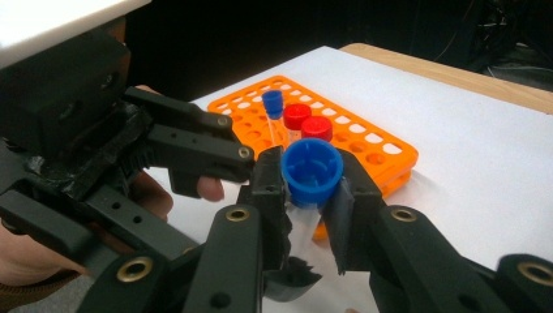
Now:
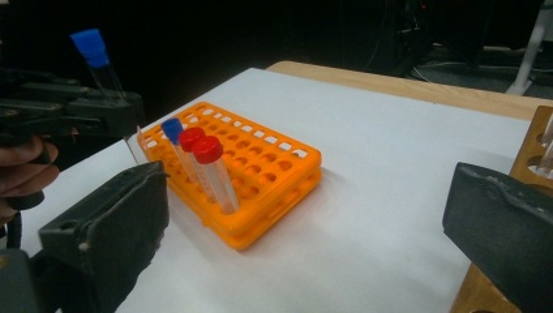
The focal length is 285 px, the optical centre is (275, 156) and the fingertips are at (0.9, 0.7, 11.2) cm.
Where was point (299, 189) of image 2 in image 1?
[387, 187]
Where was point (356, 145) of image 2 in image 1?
[447, 148]
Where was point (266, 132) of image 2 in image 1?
[353, 119]
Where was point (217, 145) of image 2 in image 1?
[329, 128]
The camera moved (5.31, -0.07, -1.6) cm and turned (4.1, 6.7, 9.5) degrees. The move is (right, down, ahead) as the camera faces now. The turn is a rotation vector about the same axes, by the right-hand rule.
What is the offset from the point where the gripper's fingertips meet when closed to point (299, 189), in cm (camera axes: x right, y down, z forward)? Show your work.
Match in image 1: (387, 187)
Lens distortion: small
Corrected for the turn = (387, 187) rotated by (-4.1, -6.7, -9.5) degrees = (356, 190)
Disparity in x = 356 − 299 = 57 px
Pixels from centre = 356 − 275 = 81 px
Depth = (focal length × move right − pixels from centre × move ahead) / disparity = (285 × 5.31 − 81 × (-1.6)) / 57 = (1513.35 − (-129.6)) / 57 = 1642.95 / 57 = 28.8 cm
Right of the camera = (x − centre x) × depth / focal length = (299 − 275) × 28.8 / 285 = 2.4 cm
Down from the camera = (y − centre y) × depth / focal length = (189 − 156) × 28.8 / 285 = 3.3 cm
Offset = (right, down, depth) − fingertips = (2.4, 3.3, 28.8) − (0.9, 0.7, 11.2) = (1.5, 2.6, 17.6) cm
Between the fingers? no
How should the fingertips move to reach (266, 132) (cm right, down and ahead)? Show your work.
Match in image 1: (353, 119)
Lens distortion: small
Corrected for the turn = (353, 119) rotated by (-4.1, -6.7, -9.5) degrees = (313, 131)
Disparity in x = 313 − 266 = 47 px
Pixels from centre = 313 − 275 = 38 px
Depth = (focal length × move right − pixels from centre × move ahead) / disparity = (285 × 5.31 − 38 × (-1.6)) / 47 = (1513.35 − (-60.8)) / 47 = 1574.15 / 47 = 33.5 cm
Right of the camera = (x − centre x) × depth / focal length = (266 − 275) × 33.5 / 285 = -1.1 cm
Down from the camera = (y − centre y) × depth / focal length = (132 − 156) × 33.5 / 285 = -2.8 cm
Offset = (right, down, depth) − fingertips = (-1.1, -2.8, 33.5) − (0.9, 0.7, 11.2) = (-2.0, -3.5, 22.3) cm
Between the fingers? no
